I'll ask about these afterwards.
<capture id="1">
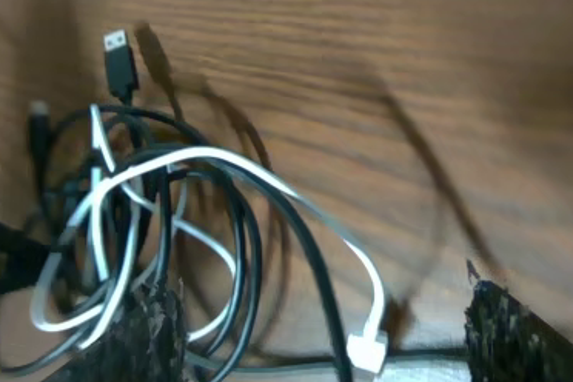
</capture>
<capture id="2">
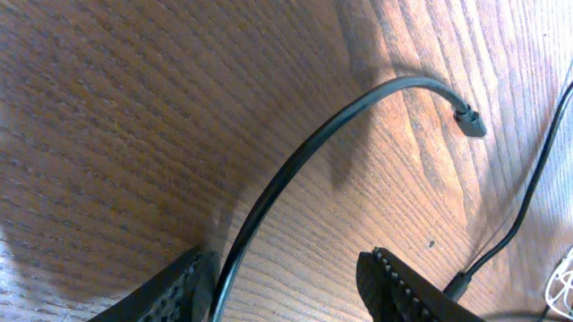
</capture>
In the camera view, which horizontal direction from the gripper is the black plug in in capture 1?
left

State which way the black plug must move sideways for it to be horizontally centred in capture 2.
left

